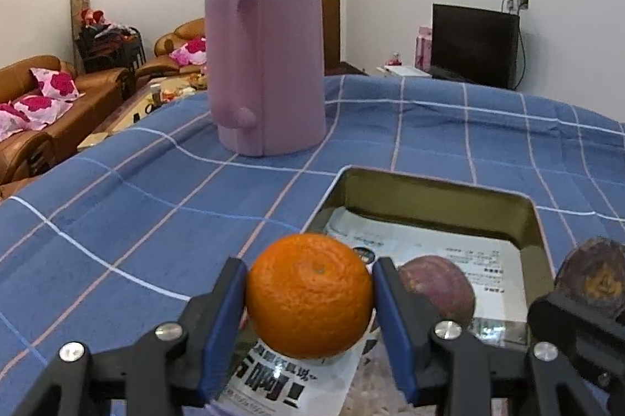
Question: Measured side to side, is the orange at 310,291 larger than 2 centimeters? Write 1 for yes and 0 for no.
Answer: 1

Question: Which one's further back, the orange at 310,291 or the pink plastic kettle? Reply in plain English.
Answer: The pink plastic kettle is further.

